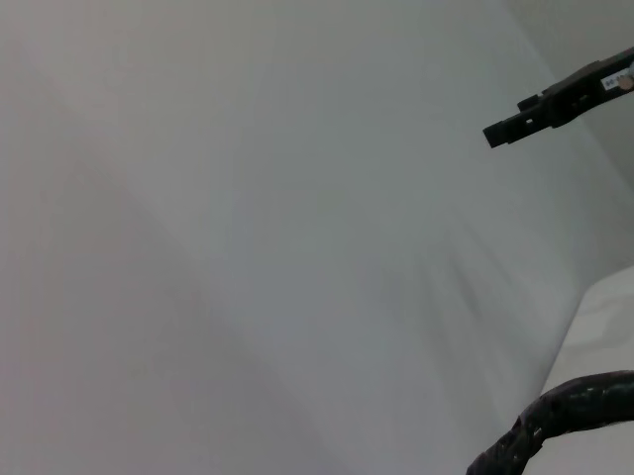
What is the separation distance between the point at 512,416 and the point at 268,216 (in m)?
0.281

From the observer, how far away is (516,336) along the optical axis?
0.574m

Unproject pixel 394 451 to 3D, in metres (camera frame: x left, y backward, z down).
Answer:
(-0.059, -0.428, 0.150)

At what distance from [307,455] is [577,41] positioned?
659 mm

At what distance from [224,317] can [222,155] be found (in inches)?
4.72

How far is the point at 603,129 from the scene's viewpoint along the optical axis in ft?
2.635

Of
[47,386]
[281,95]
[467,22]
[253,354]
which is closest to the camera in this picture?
[47,386]

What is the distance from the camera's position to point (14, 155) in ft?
1.104

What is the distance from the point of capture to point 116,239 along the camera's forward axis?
0.356 metres

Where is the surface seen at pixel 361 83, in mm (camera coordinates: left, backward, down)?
(-48, -568, -147)

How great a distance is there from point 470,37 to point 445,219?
28.1 cm

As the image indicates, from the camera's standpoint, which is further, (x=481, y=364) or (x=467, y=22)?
(x=467, y=22)

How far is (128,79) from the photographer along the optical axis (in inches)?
15.96

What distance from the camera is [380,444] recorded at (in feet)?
1.388

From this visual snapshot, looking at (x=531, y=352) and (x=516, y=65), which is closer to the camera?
(x=531, y=352)

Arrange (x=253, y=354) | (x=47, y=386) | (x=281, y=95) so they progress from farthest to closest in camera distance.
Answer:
(x=281, y=95) → (x=253, y=354) → (x=47, y=386)

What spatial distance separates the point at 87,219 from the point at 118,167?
0.043m

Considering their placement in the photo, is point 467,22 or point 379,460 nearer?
point 379,460

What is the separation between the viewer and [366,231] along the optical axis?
1.632 feet

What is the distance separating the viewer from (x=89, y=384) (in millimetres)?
314

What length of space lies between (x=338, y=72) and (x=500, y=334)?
284 mm

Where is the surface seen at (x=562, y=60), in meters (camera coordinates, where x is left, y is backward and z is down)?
(-0.331, -0.803, -0.237)

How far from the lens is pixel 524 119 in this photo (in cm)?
39.1
